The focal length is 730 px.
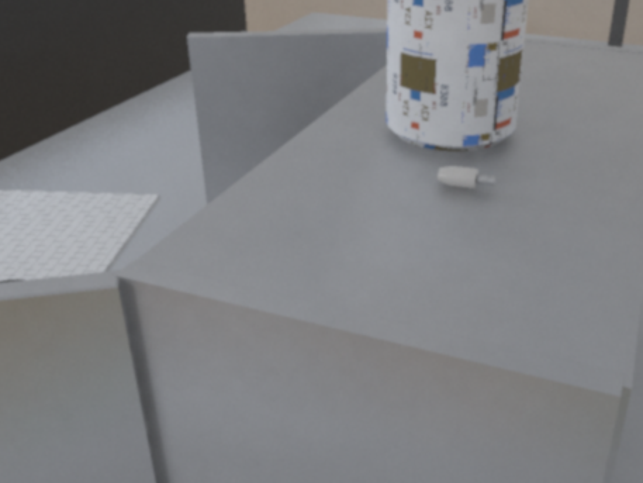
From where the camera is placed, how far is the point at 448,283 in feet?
1.072

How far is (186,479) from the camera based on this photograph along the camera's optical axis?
0.395 m

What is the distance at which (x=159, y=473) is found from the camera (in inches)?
15.87

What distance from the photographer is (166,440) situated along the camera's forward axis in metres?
0.386

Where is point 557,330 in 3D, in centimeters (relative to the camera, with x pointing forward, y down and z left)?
(29.4, 3.6, -9.7)

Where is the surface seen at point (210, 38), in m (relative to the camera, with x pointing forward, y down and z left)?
(0.711, -0.196, 0.107)

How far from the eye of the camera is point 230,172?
783 millimetres

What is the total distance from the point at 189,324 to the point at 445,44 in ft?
0.708

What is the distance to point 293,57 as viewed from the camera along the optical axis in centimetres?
72.5

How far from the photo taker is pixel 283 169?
0.438m

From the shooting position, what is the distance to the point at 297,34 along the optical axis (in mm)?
714

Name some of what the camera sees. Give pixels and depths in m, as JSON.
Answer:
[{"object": "jar", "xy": [457, 10], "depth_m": 0.406}, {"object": "plug", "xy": [463, 176], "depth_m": 0.404}]
